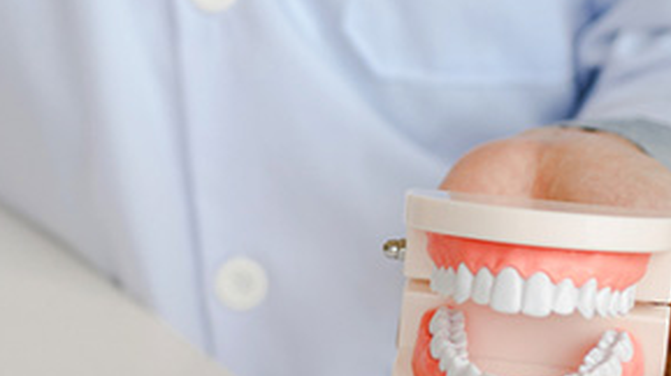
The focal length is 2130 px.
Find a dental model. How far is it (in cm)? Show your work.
Location: (532, 330)
Edges: (400, 328), (665, 333)
Span in the image = √((665 - 400)² + (333 - 328)²) = 265 px
Real span ≈ 7.6 cm
Depth = focal length × real span / span in the image = 2130 × 7.6 / 265 = 61.1 cm
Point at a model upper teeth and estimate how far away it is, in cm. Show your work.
Location: (530, 293)
Edges: (433, 282), (635, 305)
Span in the image = √((635 - 433)² + (305 - 282)²) = 203 px
Real span ≈ 5.7 cm
Depth = focal length × real span / span in the image = 2130 × 5.7 / 203 = 59.8 cm
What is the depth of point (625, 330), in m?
0.62
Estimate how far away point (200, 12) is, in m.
0.82
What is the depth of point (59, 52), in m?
0.86
